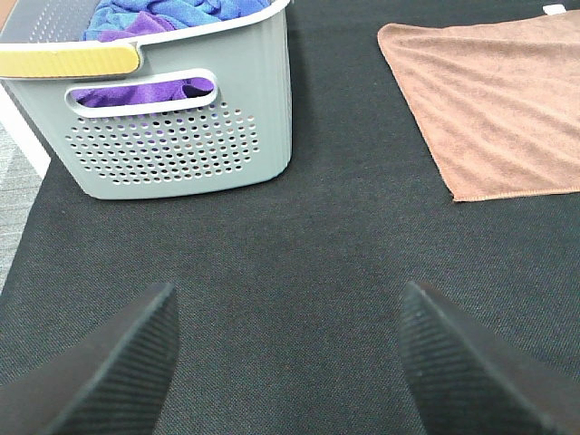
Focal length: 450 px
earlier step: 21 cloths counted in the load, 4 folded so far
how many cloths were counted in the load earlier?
21 cloths

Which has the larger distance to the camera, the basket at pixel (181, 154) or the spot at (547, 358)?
The basket at pixel (181, 154).

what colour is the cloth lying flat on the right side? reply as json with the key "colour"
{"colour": "peach"}

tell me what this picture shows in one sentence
a laundry basket full of cloths sits on a dark surface with another cloth laid out flat nearby.

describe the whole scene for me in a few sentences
a plastic basket with holes in its side stands at the upper left of a dark fabric-like surface, holding some bunched-up cloths. another cloth is spread flat at the upper right, and two blurry dark shapes, likely the gripper's fingers, poke in from the bottom.

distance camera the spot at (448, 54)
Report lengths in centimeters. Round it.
61 centimetres.

